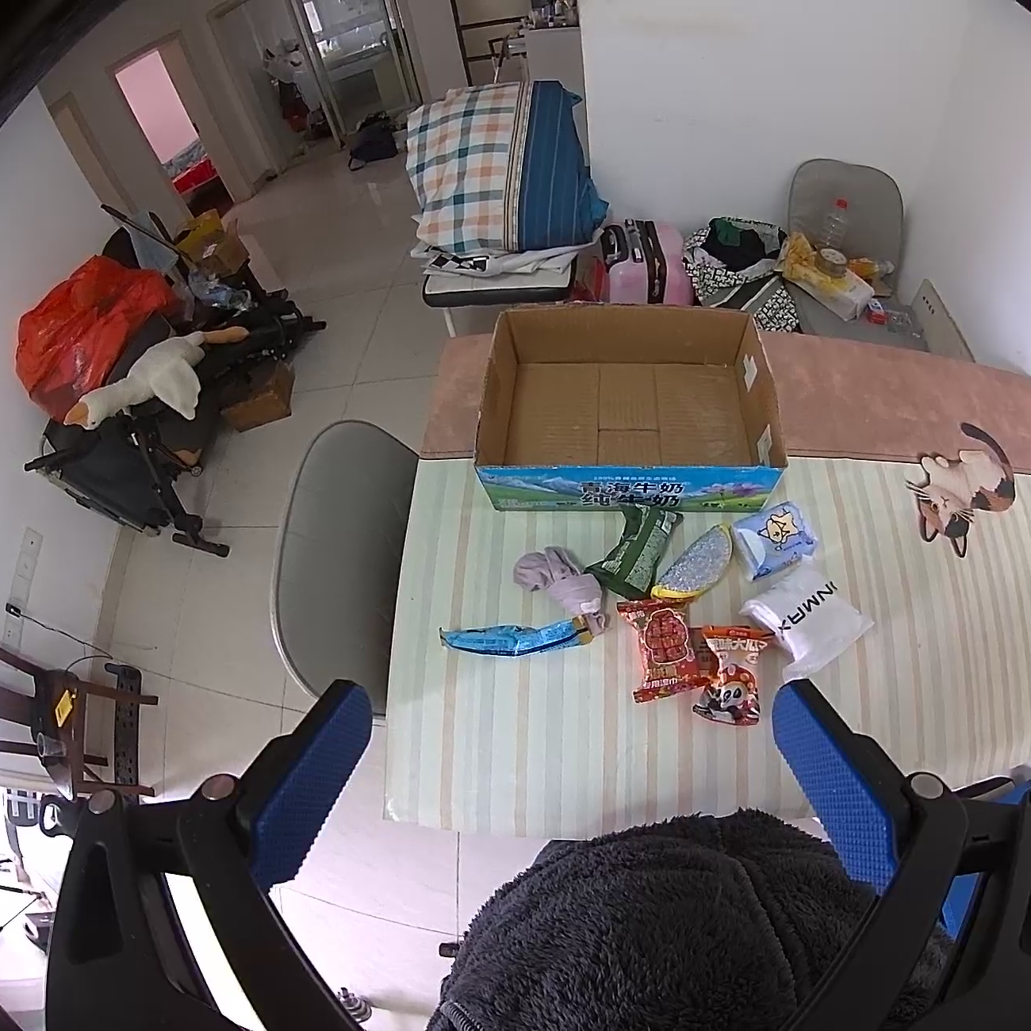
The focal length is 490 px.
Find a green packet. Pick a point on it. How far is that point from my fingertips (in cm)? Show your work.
Where the fingertips would meet: at (570, 666), depth ~ 13.1 cm
Green packet: at (636, 552), depth ~ 51.7 cm
Forward = object depth - fingertip depth = 51.7 - 13.1 = 38.6 cm
Right of the fingertips ~ 6.9 cm
Down from the fingertips ~ -2.1 cm
Distance = sqrt(forward**2 + right**2 + down**2) = sqrt(38.6**2 + 6.9**2 + (-2.1)**2) = 39.3 cm
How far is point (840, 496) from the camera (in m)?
0.570
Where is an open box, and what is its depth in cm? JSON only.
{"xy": [632, 413], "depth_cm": 63.0}
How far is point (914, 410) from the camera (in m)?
0.616
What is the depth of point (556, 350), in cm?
64.8
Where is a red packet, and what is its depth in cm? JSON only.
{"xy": [665, 651], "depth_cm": 48.7}
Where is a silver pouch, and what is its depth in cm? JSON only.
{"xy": [693, 564], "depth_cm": 52.0}
